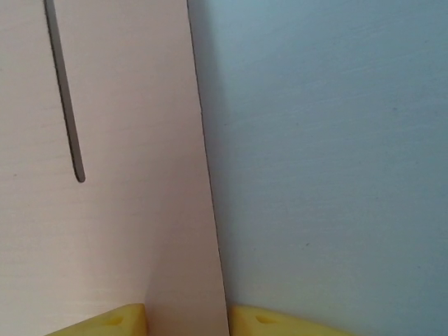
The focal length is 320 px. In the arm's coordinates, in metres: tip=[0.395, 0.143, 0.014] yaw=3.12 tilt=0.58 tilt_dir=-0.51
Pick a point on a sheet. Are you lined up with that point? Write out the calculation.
Sheet: at (44, 247)
Spot straight below the gripper: (189, 319)
Error right in the picture ≈ -0.043 m
Error up in the picture ≈ 0.019 m
Picture right, in the arm's axes = (cos(yaw), sin(yaw)) = (cos(3.12), sin(3.12)) = (-1.000, 0.022)
Picture up, in the arm's axes = (-sin(yaw), cos(yaw)) = (-0.022, -1.000)
Move = error right × picture right + error up × picture up = -0.043 × (-1.000, 0.022) + 0.019 × (-0.022, -1.000) = (0.043, -0.020) m
New position = tip + move = (0.395, 0.143) + (0.043, -0.020) = (0.438, 0.123) m
Length of the move = √(0.043² + (-0.020)²) = 0.047 m
Lined up (within 0.02 m)? 0.047 ≥ 0.02, so no
